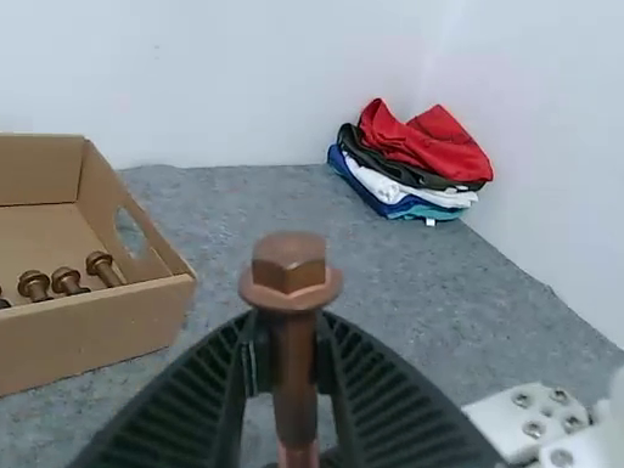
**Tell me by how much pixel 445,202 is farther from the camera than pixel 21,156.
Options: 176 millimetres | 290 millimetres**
290 millimetres

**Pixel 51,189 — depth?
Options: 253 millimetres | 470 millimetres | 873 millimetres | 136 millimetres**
470 millimetres

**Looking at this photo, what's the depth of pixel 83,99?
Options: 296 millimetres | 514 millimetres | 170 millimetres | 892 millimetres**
514 millimetres

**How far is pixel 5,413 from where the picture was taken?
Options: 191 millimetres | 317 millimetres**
317 millimetres

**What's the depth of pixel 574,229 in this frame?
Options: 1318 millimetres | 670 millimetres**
670 millimetres

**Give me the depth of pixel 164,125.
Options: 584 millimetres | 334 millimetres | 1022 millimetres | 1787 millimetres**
584 millimetres

